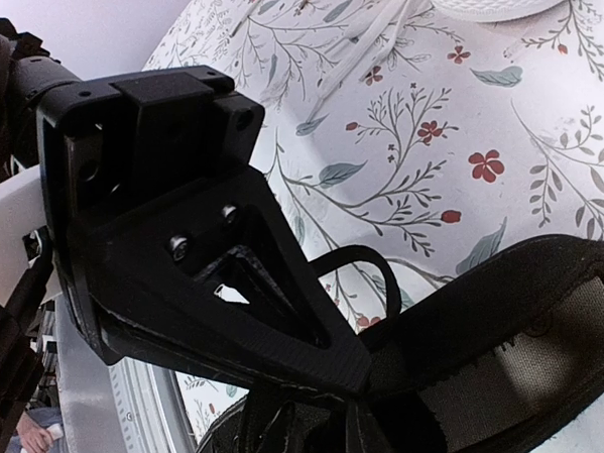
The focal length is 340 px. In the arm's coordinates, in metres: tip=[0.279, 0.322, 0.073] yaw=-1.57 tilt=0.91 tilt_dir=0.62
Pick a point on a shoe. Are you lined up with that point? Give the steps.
Shoe: pixel (493, 362)
Where the gripper would land if it went straight down: (324, 415)
Error right in the picture ≈ 0.041 m
Error up in the picture ≈ 0.010 m
Picture right, in the arm's axes = (cos(yaw), sin(yaw)) = (cos(-1.57), sin(-1.57)) = (0.001, -1.000)
Picture up, in the arm's axes = (-sin(yaw), cos(yaw)) = (1.000, 0.001)
Move = error right · picture right + error up · picture up = 0.041 · (0.001, -1.000) + 0.010 · (1.000, 0.001) = (0.010, -0.041) m
New position = tip + move = (0.279, 0.322) + (0.010, -0.041) = (0.289, 0.281) m
Length of the move = √(0.010² + (-0.041)²) = 0.042 m
Lined up (within 0.02 m)? 0.042 ≥ 0.02, so no
